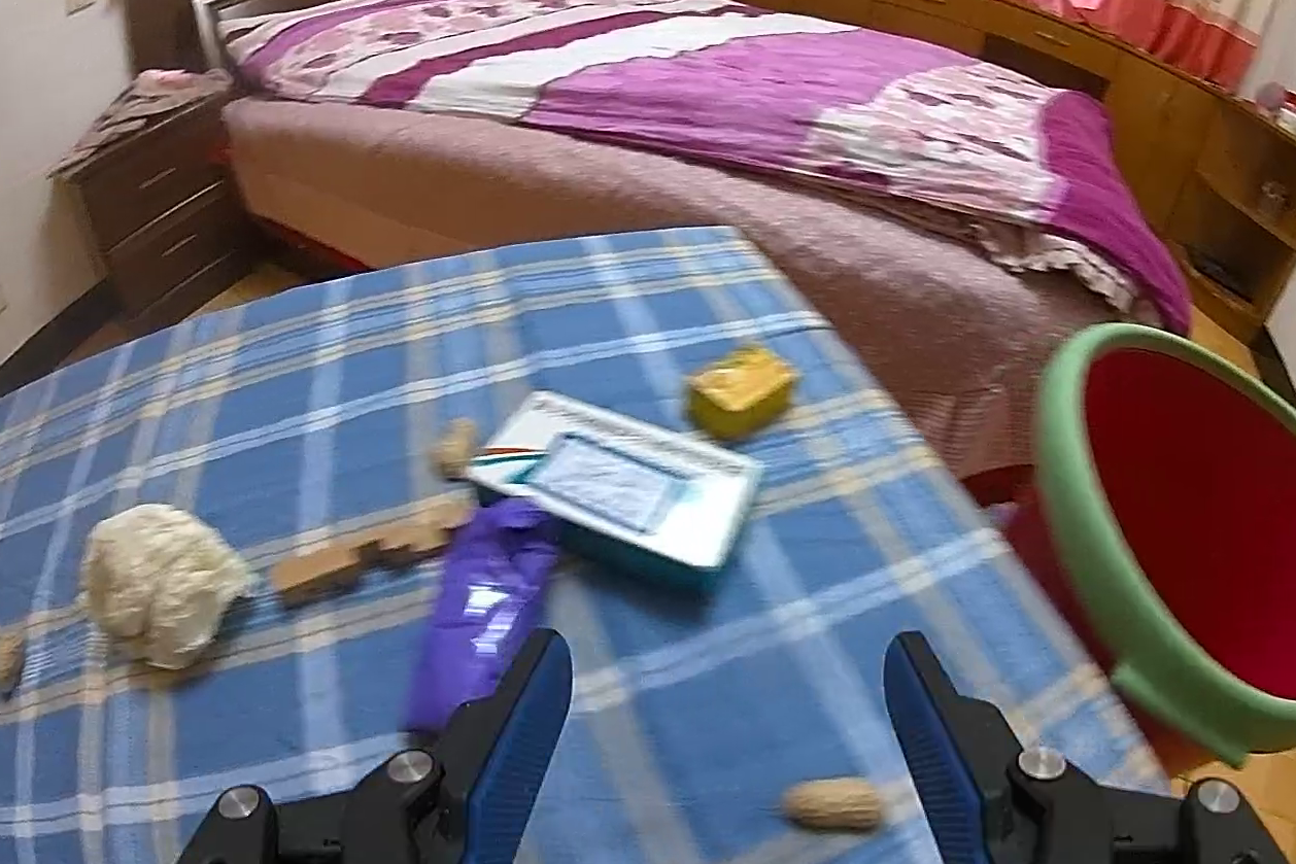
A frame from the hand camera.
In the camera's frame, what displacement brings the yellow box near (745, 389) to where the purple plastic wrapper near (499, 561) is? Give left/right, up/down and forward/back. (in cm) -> Left 7.2cm; down 5.9cm; back 7.6cm
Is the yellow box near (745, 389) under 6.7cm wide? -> Yep
